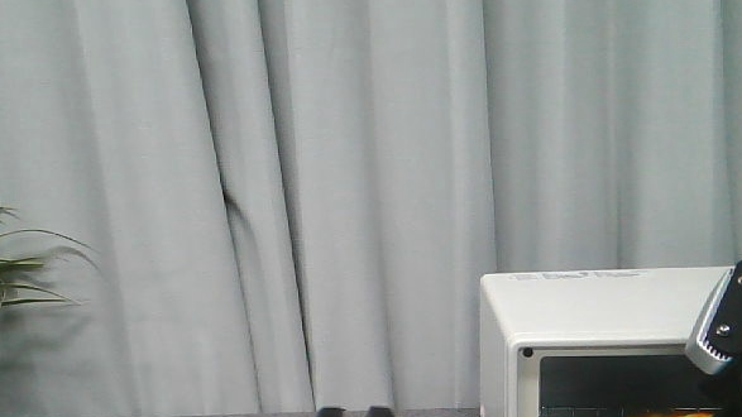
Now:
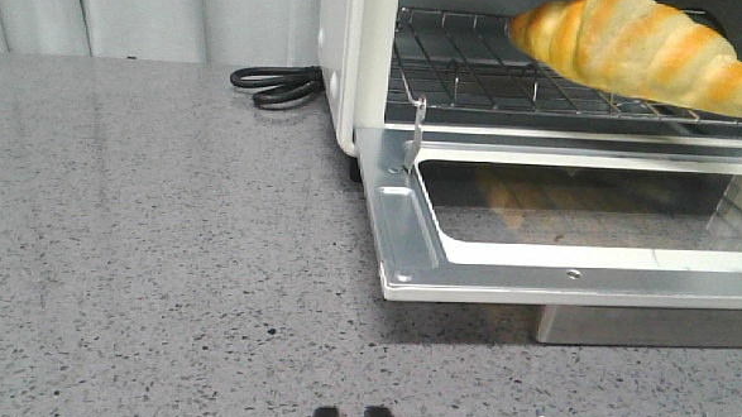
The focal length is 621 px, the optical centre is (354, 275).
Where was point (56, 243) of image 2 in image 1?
out of view
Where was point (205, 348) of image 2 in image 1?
out of view
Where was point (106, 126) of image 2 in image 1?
out of view
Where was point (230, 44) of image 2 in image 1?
[411, 391]
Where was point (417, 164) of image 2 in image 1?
out of view
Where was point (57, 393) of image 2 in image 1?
out of view
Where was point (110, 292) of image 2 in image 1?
out of view
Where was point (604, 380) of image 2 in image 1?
out of view
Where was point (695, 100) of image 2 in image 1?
out of view
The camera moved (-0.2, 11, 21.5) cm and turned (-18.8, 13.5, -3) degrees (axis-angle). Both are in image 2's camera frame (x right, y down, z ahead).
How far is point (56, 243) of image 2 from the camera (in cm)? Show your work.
In image 1: out of view, so can't triangulate
Depth by eye: about 32.5 cm
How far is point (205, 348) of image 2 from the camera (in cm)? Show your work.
In image 1: out of view, so can't triangulate
Depth by eye: about 26.7 cm
